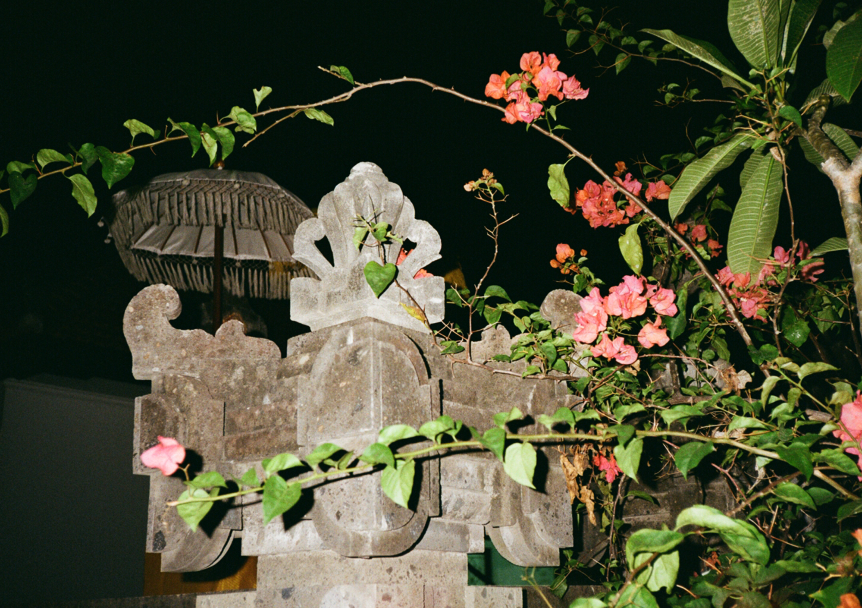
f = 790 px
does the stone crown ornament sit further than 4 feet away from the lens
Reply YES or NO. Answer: YES
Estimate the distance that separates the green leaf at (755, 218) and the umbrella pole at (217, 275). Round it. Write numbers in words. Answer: seven feet
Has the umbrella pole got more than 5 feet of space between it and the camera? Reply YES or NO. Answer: YES
